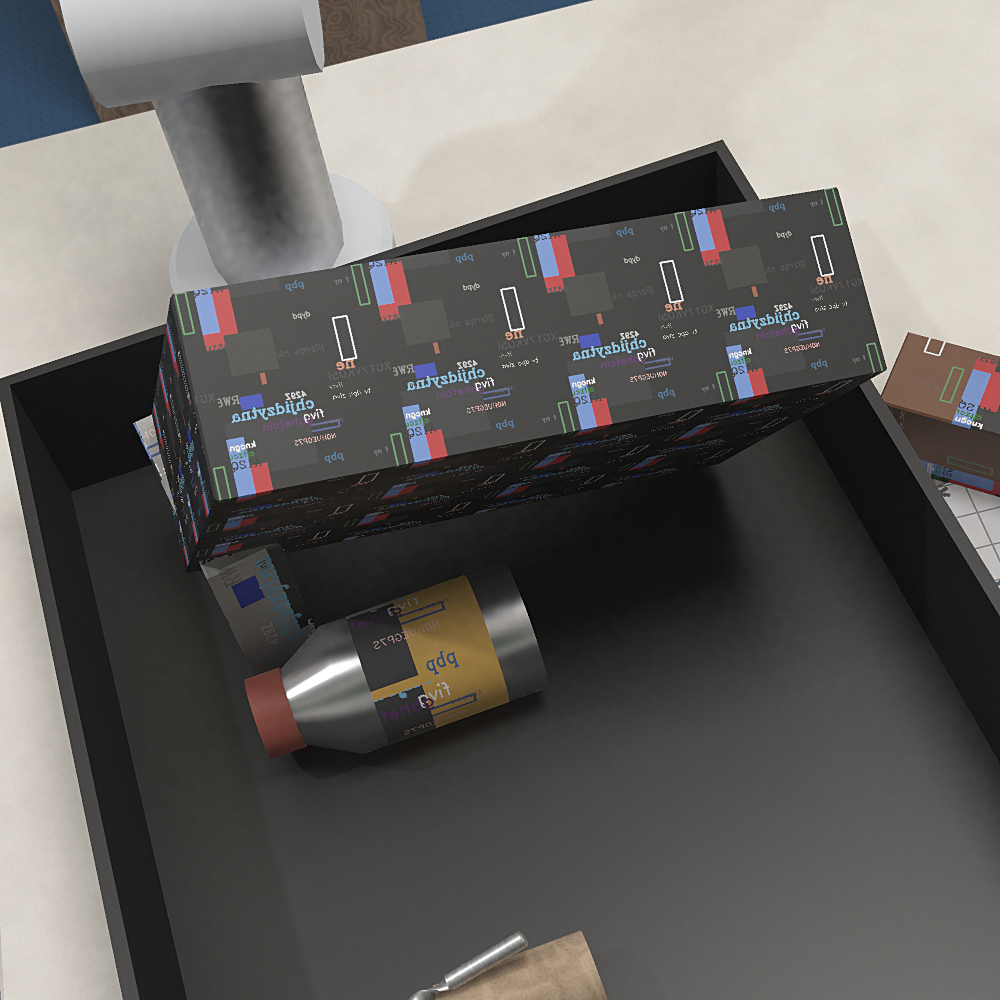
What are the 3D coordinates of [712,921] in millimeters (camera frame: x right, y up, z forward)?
(71, -142, 567)

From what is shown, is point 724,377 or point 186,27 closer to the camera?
point 724,377

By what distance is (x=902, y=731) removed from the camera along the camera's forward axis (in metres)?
0.60

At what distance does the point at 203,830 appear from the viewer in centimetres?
60.8

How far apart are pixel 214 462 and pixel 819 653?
255 mm

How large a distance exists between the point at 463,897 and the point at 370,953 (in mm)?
37

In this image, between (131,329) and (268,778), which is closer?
(268,778)

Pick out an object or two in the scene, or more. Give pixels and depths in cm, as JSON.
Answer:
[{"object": "bottle", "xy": [402, 668], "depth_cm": 58.4}]

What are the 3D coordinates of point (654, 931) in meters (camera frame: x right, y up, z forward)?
(0.052, -0.145, 0.567)

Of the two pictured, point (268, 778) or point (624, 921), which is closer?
point (624, 921)

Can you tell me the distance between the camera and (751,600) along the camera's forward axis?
635mm

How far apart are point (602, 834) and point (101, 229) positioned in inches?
15.38

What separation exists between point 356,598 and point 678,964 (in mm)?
190

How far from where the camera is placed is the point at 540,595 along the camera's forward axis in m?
0.65

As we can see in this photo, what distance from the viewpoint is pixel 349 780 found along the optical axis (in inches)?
24.11

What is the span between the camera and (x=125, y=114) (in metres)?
2.19

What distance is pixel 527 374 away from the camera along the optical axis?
0.50 metres

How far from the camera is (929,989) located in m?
0.55
